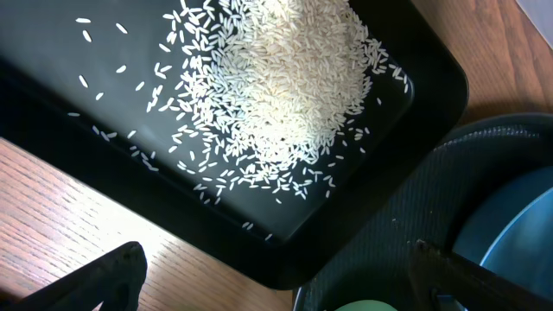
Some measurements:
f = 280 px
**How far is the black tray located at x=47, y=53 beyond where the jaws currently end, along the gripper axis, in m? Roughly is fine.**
roughly 0.10 m

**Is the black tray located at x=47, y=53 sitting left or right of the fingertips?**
left

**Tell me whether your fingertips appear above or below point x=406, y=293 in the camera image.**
above

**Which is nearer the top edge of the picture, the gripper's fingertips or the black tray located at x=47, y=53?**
the black tray located at x=47, y=53

